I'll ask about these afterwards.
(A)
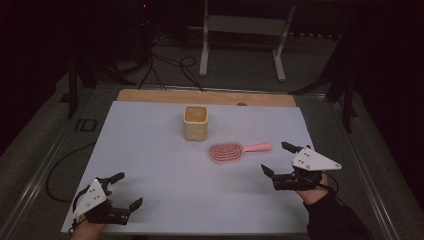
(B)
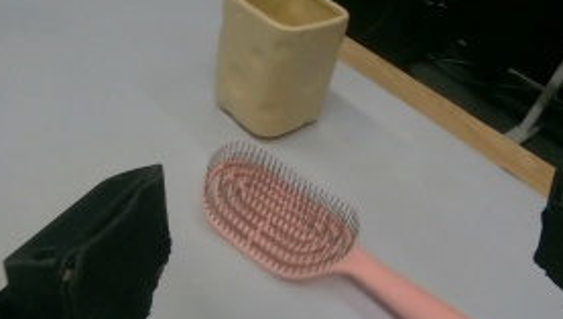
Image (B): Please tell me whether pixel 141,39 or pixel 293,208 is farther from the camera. pixel 141,39
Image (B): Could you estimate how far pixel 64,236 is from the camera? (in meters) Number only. 0.067
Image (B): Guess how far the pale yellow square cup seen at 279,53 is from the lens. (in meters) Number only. 0.336
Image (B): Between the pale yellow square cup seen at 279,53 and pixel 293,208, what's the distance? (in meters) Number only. 0.117
